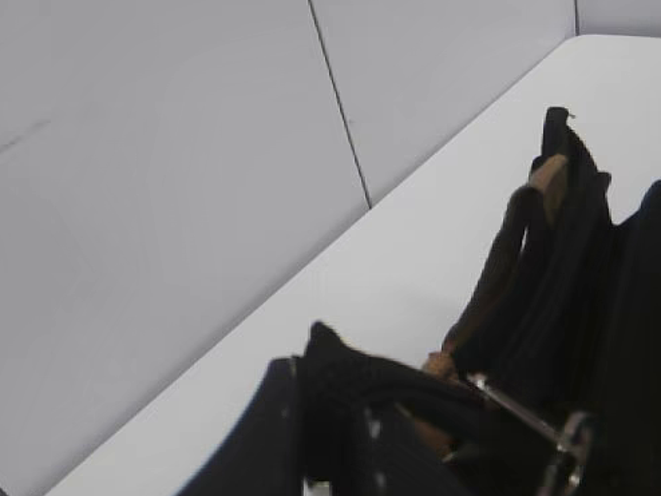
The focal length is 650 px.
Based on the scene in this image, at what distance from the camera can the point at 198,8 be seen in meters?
0.431

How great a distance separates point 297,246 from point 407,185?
0.106m

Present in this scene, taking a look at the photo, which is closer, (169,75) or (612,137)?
(169,75)

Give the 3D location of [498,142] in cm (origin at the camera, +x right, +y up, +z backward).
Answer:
(14.3, 9.0, -56.3)

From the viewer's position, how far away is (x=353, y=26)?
527 mm

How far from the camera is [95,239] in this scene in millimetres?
437

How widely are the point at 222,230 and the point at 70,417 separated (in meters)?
0.172

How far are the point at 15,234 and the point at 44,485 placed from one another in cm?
17.2

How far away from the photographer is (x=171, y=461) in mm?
408

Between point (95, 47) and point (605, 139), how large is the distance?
385 millimetres

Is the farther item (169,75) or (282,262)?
(282,262)

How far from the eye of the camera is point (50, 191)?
0.406 m

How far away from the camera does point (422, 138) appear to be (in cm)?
62.5

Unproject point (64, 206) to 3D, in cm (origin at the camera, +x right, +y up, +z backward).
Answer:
(-16.9, 2.7, -41.6)

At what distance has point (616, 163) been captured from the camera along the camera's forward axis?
0.502 metres

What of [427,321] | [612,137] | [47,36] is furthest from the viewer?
[612,137]

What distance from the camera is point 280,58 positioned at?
0.489 m

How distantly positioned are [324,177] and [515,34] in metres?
0.271

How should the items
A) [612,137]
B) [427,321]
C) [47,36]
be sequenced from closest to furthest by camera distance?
[47,36] → [427,321] → [612,137]

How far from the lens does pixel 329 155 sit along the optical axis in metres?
0.556

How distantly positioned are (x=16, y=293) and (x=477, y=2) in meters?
0.469

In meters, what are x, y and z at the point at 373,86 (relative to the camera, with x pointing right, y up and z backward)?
(0.037, 0.140, -0.564)
